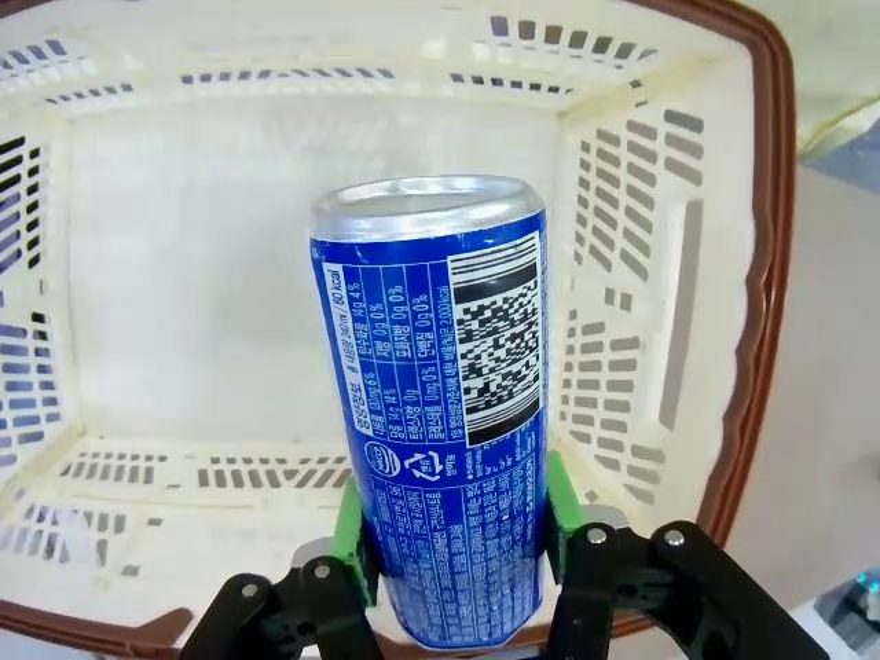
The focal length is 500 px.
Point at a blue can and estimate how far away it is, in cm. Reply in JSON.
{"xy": [432, 411], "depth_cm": 9.6}
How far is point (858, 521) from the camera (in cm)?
56.0
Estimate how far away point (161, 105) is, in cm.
26.0
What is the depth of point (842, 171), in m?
0.379
